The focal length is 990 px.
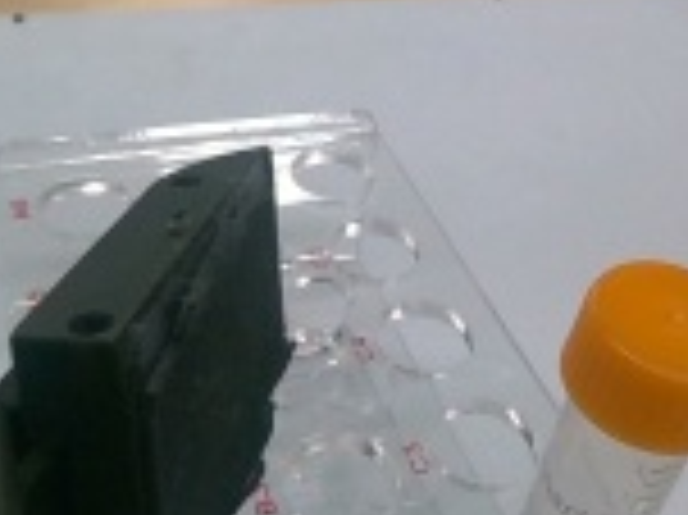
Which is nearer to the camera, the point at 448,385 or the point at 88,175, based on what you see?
the point at 448,385

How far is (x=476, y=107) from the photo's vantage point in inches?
14.39

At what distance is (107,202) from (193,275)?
11.8 centimetres

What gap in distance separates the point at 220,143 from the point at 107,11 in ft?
0.667

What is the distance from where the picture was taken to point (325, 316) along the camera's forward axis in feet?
0.584

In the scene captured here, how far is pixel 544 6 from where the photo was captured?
437 millimetres

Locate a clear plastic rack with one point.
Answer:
[339,480]

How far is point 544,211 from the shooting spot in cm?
32.1

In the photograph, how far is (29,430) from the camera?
0.073 m

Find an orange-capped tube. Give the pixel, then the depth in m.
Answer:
(603, 494), 0.116 m

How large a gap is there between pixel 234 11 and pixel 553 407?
276mm

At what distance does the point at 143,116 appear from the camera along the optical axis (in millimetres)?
340

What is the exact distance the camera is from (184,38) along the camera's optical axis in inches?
14.97

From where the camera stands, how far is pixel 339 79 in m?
0.370

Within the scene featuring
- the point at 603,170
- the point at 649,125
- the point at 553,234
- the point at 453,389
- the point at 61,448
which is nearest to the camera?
the point at 61,448

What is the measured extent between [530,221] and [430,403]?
6.48 inches

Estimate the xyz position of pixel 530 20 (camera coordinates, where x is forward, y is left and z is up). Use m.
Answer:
(0.425, -0.083, 0.105)

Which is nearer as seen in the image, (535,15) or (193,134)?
(193,134)

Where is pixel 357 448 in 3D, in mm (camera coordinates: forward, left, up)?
(156, -3, -29)
